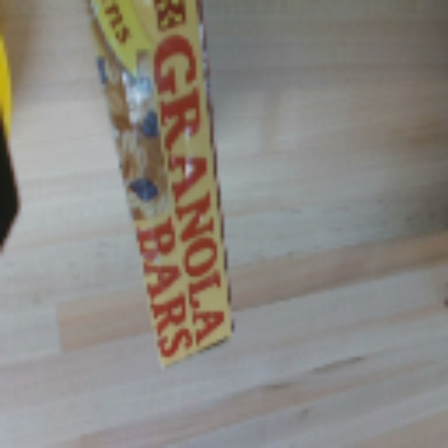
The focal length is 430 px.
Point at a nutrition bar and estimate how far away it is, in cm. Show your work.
Location: (173, 183)
Edge pixels: (124, 182), (214, 171)
Size in the image = sqrt((214 - 124)^2 + (182 - 171)^2) = 91 px
Physical size ≈ 3.3 cm
Depth = focal length * physical size / size in the image = 430 * 3.3 / 91 = 15.6 cm
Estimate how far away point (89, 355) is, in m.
0.341
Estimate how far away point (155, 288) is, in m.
0.174
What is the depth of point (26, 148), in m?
0.263
